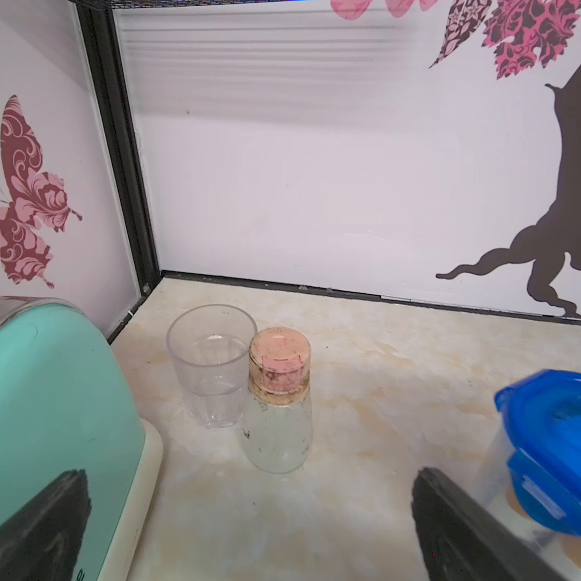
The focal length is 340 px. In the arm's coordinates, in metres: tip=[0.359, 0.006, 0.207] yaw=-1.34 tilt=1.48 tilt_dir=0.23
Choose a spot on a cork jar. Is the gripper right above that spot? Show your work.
Cork jar: at (276, 407)
Where the gripper would land: below the image
Gap right in the image ≈ 0.021 m
Gap up in the image ≈ 0.126 m
Image right, in the arm's axes = (cos(yaw), sin(yaw)) = (cos(-1.34), sin(-1.34)) = (0.229, -0.973)
Image up, in the arm's axes = (-sin(yaw), cos(yaw)) = (0.973, 0.229)
Move = gap right · image right + gap up · image up = 0.021 · (0.229, -0.973) + 0.126 · (0.973, 0.229) = (0.127, 0.008) m
Target = tip + move = (0.359, 0.006) + (0.127, 0.008) = (0.486, 0.014) m
Length of the move = √(0.127² + 0.008²) = 0.127 m
Lined up (within 0.02 m)? 0.127 ≥ 0.02, so no
